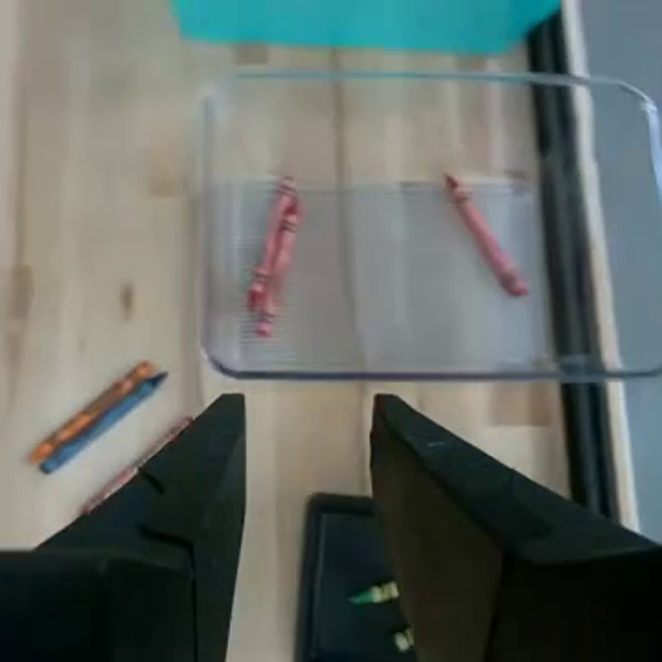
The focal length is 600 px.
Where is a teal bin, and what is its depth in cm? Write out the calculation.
Location: (456, 26)
Endpoints: (181, 26), (532, 26)
Size in pixels = 532 − 181 = 351 px
True size ≈ 23.3 cm
Depth = focal length × true size ÷ size in pixels = 600 × 23.3 ÷ 351 = 39.8 cm
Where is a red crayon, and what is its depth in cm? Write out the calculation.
Location: (497, 258)
Endpoints: (449, 175), (518, 294)
Size in pixels = √((518 − 449)² + (294 − 175)²) = 138 px
True size ≈ 9.1 cm
Depth = focal length × true size ÷ size in pixels = 600 × 9.1 ÷ 138 = 39.6 cm
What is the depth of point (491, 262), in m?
0.391
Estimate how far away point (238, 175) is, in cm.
39.7
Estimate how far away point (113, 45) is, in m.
0.408
